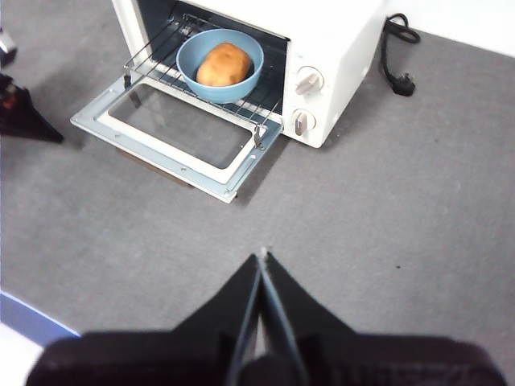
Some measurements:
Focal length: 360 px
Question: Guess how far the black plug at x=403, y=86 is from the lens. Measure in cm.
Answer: Its depth is about 65.4 cm.

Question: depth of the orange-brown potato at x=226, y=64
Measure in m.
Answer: 0.494 m from the camera.

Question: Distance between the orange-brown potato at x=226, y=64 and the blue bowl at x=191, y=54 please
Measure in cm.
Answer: It comes to 6.5 cm.

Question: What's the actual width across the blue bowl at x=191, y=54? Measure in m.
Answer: That'd be about 0.117 m.

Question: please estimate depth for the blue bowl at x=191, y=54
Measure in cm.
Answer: 52.4 cm from the camera.

